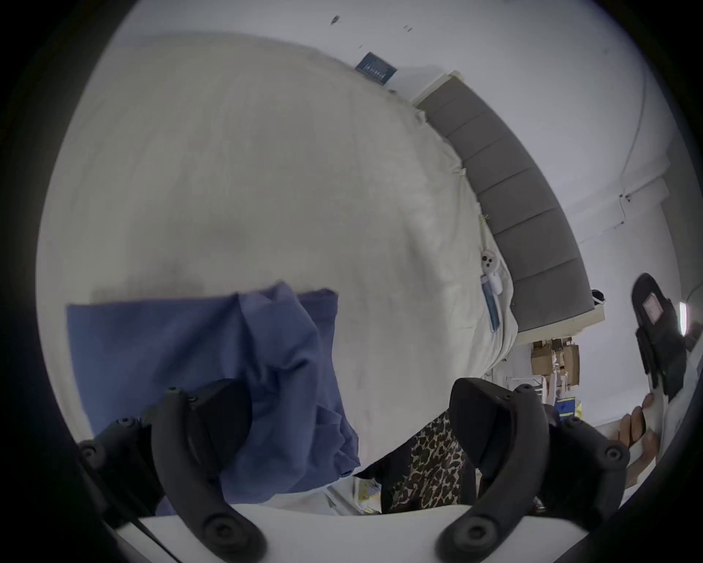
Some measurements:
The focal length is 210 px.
camera-nearest of the spot at (352, 351) and the spot at (416, 230) = The spot at (352, 351).
sensor-to-spot at (334, 149) distance = 28.3 centimetres.
which nearer the spot at (474, 233) or the spot at (228, 416) = The spot at (228, 416).
the spot at (392, 189) observed depth = 34.2 centimetres.
the spot at (392, 189) → the spot at (416, 230) length = 8.4 centimetres.
camera depth of the spot at (475, 219) = 55.7 centimetres.
the spot at (352, 351)–the spot at (474, 233) distance = 51.6 centimetres.
true distance the spot at (228, 416) to the spot at (334, 149) = 34.4 centimetres.
